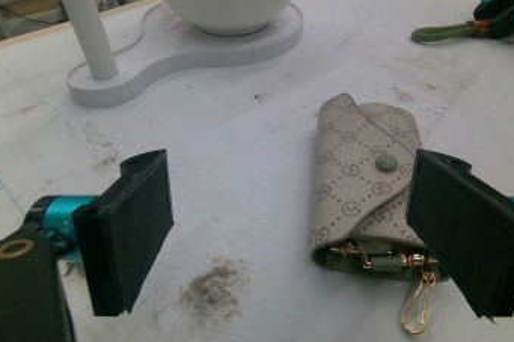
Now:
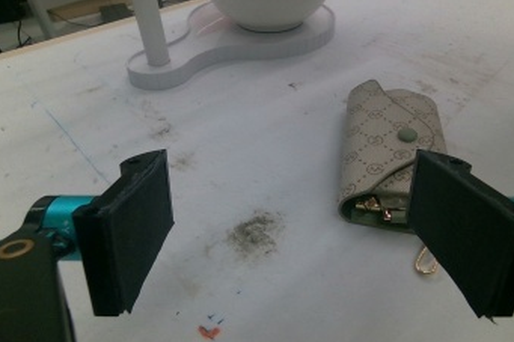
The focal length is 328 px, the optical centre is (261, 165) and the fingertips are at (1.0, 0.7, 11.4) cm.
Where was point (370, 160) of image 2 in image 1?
[345, 196]
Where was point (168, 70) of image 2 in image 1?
[115, 84]
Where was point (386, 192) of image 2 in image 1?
[365, 236]
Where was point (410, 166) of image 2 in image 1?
[392, 202]
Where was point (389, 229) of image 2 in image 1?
[370, 276]
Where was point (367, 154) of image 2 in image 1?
[341, 188]
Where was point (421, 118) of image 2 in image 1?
[400, 139]
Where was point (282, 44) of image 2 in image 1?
[246, 48]
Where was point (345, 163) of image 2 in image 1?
[317, 199]
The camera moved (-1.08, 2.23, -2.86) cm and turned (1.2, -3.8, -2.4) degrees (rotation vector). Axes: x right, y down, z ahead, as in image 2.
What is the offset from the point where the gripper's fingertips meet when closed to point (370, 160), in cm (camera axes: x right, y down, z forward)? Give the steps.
Same point in image 1: (345, 196)
Lens distortion: small
Without the rotation = (345, 196) rotated by (-1.2, 3.8, 2.4) degrees = (367, 208)
Parallax in y = 208 - 160 = 48 px
Pixels from centre = 208 - 165 = 43 px
Depth = (focal length * move down - pixels from centre * move ahead) / parallax = (328 * 2.23 - 43 * (-2.86)) / 48 = (731.44 - (-122.98)) / 48 = 854.42 / 48 = 17.8 cm
Right of the camera = (x - centre x) * depth / focal length = (370 - 261) * 17.8 / 328 = 5.9 cm
Down from the camera = (y - centre y) * depth / focal length = (160 - 165) * 17.8 / 328 = -0.3 cm
Offset = (right, down, depth) - fingertips = (5.9, -0.3, 17.8) - (1.0, 0.7, 11.4) = (4.9, -1.0, 6.4) cm
Between the fingers? no
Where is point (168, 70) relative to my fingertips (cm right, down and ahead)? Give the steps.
Same point in image 1: (115, 84)
Lens distortion: small
Without the rotation = (115, 84) rotated by (-1.2, 3.8, 2.4) degrees = (144, 88)
Parallax in x = 144 - 168 = -24 px
Pixels from centre = 144 - 261 = -117 px
Depth = (focal length * move right - pixels from centre * move ahead) / parallax = (328 * (-1.08) - (-117) * (-2.86)) / (-24) = (-354.24 - 334.62) / (-24) = -688.86 / (-24) = 28.7 cm
Right of the camera = (x - centre x) * depth / focal length = (168 - 261) * 28.7 / 328 = -8.1 cm
Down from the camera = (y - centre y) * depth / focal length = (70 - 165) * 28.7 / 328 = -8.3 cm
Offset = (right, down, depth) - fingertips = (-8.1, -8.3, 28.7) - (1.0, 0.7, 11.4) = (-9.1, -9.0, 17.3) cm
Between the fingers? no
